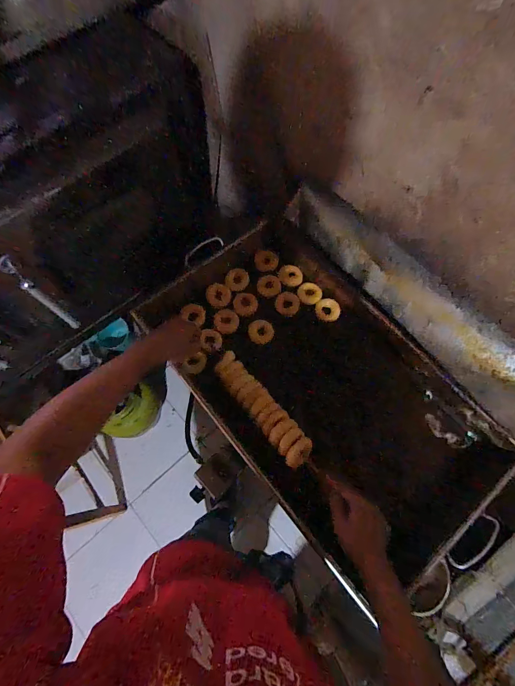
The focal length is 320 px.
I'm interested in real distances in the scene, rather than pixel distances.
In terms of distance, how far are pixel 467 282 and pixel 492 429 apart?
344mm

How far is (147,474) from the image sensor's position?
1.518m

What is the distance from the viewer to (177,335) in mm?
908

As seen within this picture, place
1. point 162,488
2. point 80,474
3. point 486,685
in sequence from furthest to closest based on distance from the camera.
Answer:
point 162,488
point 80,474
point 486,685

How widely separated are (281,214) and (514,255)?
55.7 cm

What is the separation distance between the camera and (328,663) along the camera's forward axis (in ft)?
1.838

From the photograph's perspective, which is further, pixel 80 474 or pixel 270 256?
pixel 80 474

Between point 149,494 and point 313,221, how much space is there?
4.476 feet

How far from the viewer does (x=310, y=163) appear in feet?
2.802

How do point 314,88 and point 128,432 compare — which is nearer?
point 314,88

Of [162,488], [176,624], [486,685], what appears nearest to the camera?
[176,624]

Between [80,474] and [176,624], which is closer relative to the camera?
[176,624]

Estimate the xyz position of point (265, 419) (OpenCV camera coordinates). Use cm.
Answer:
(1.8, 17.6, 73.6)

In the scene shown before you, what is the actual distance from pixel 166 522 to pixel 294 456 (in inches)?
41.38

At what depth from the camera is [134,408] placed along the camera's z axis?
4.248ft

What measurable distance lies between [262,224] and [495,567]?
99.5 cm

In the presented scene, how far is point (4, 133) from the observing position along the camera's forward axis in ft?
2.027

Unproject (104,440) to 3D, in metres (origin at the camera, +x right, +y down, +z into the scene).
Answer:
(-0.726, 0.466, 1.525)

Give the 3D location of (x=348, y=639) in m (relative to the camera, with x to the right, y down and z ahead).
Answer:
(0.163, 0.530, 0.567)

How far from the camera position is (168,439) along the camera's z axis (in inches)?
61.86

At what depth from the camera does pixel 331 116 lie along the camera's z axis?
29.92 inches

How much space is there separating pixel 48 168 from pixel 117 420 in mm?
886

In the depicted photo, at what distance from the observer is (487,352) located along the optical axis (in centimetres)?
77.0
